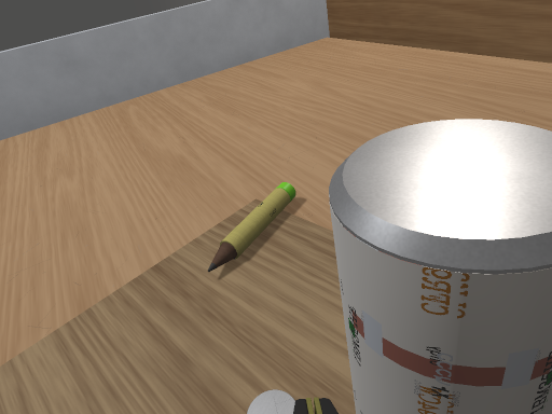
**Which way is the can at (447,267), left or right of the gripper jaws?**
Right

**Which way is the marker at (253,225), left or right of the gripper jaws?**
Left

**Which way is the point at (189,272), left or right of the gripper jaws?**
Left

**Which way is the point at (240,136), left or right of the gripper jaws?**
Left

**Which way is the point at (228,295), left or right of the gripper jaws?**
Left

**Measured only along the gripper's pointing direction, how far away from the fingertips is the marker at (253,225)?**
Approximately 6.8 inches

